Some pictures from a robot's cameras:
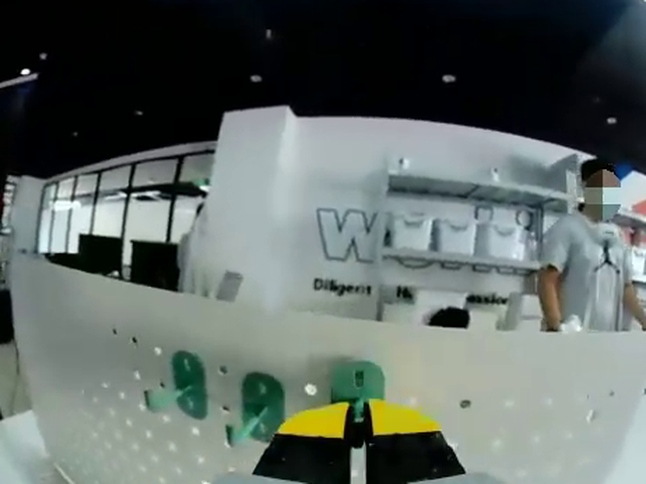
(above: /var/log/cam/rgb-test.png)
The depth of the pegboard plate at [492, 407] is eleven centimetres.
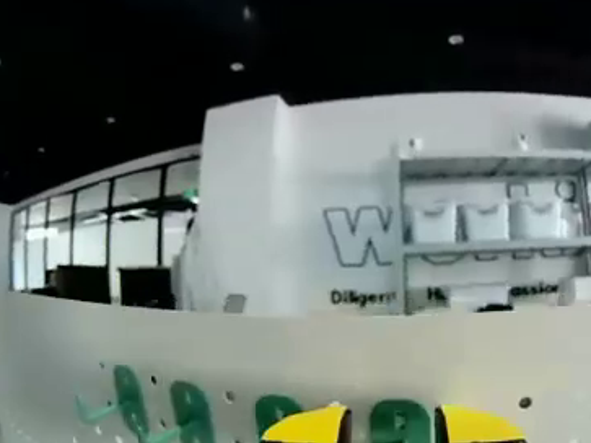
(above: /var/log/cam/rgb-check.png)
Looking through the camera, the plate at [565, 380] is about nine centimetres away.
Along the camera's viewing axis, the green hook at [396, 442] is twelve centimetres out.
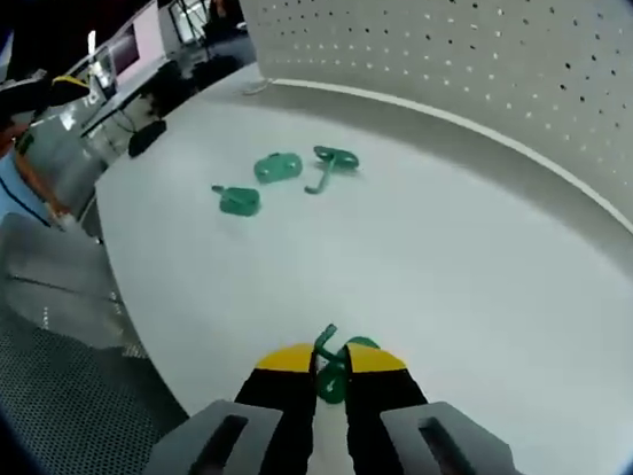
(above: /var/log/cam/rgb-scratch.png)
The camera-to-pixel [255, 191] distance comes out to twenty-one centimetres.
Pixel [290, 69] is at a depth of thirty-three centimetres.
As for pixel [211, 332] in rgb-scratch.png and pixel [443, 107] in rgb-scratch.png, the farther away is pixel [443, 107] in rgb-scratch.png.
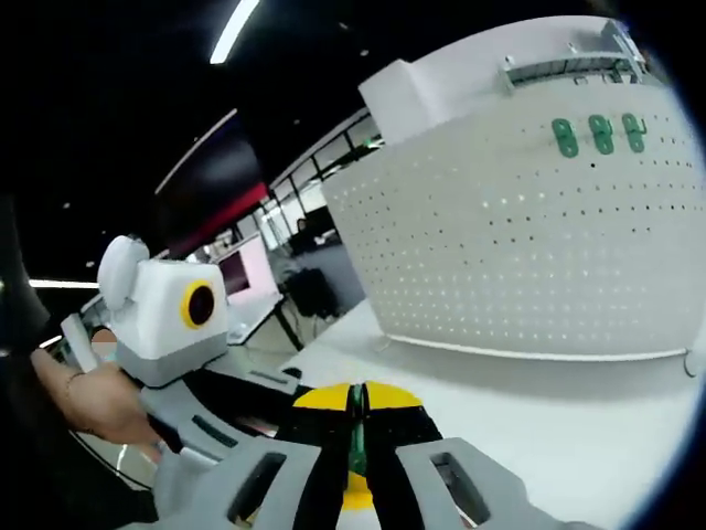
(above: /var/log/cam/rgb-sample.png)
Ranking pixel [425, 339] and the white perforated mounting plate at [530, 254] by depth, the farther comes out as pixel [425, 339].
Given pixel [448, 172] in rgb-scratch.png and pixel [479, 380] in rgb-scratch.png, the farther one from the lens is pixel [448, 172] in rgb-scratch.png.
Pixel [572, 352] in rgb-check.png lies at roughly nine centimetres from the camera.
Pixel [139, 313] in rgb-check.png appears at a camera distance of seventeen centimetres.
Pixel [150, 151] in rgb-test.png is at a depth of three hundred eighty-three centimetres.
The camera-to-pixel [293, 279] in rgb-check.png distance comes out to two hundred seventy-six centimetres.
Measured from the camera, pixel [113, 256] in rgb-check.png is four hundred twenty-one centimetres away.
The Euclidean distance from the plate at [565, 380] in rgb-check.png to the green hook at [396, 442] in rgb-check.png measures seven centimetres.
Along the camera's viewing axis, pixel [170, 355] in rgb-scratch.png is fourteen centimetres out.
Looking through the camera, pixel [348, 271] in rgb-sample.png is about two hundred fifty centimetres away.
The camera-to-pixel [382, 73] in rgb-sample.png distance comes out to two hundred three centimetres.
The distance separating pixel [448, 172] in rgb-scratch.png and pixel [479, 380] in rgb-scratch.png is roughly seventeen centimetres.
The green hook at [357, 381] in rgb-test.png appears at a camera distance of twelve centimetres.
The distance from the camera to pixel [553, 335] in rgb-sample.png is twenty-five centimetres.
